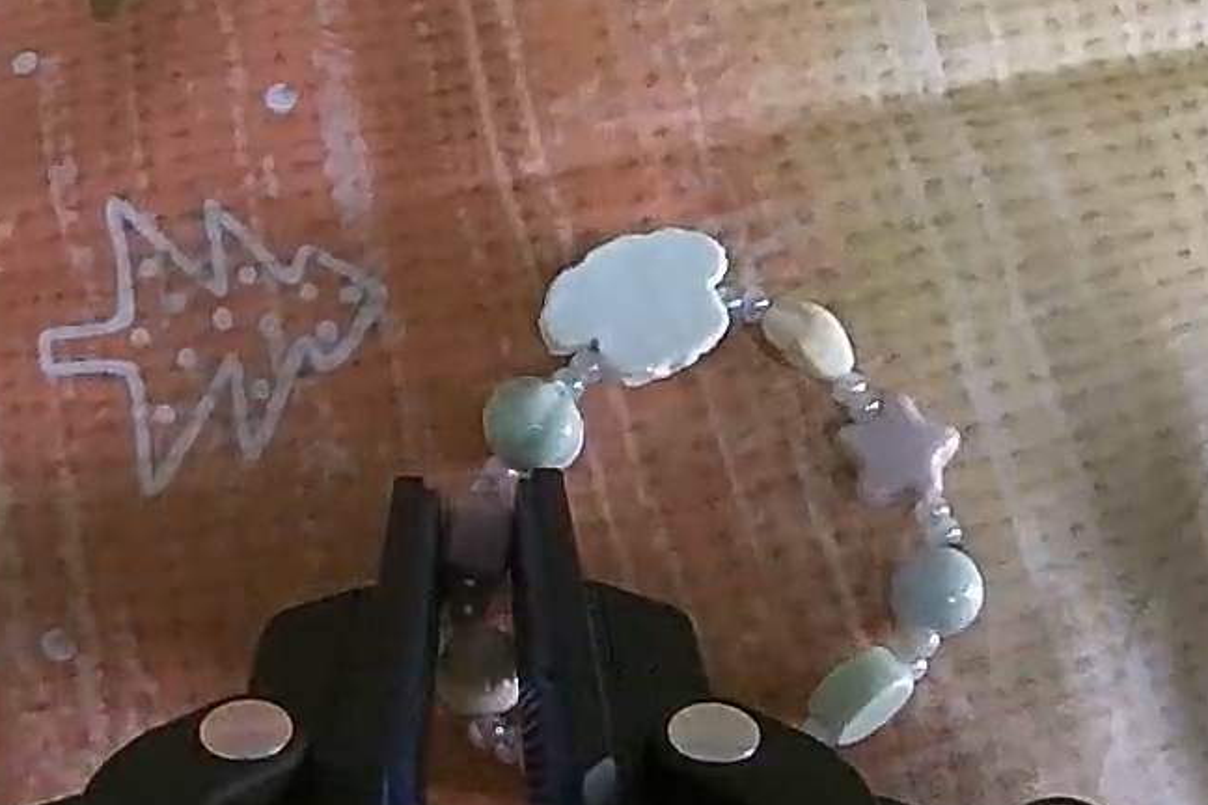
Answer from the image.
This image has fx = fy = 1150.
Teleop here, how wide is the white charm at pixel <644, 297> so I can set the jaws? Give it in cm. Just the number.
2.2
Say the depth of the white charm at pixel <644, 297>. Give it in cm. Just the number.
13.3
